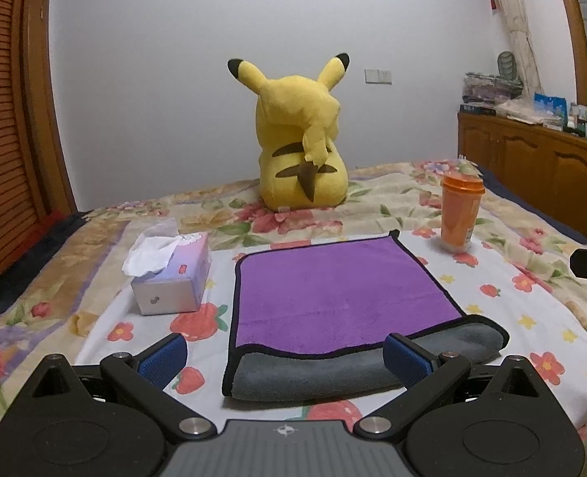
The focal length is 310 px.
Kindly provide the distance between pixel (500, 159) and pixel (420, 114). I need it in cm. About 58.3 centimeters apart.
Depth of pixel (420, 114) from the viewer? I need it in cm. About 173.1 centimeters from the camera.
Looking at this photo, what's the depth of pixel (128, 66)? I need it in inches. The camera is 53.6 inches from pixel (128, 66).
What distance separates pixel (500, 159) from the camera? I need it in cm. Its depth is about 143.6 centimeters.
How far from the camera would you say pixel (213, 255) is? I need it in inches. 21.7 inches from the camera.
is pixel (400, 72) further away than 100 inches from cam no
